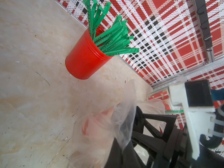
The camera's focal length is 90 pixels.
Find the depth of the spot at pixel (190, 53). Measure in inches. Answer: around 23.0 in
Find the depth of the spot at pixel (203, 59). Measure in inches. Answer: around 23.9 in
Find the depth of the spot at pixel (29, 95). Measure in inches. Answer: around 10.0 in
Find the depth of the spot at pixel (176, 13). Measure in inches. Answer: around 17.0 in
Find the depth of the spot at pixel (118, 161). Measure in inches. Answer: around 2.4 in
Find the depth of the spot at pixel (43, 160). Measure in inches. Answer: around 8.9 in
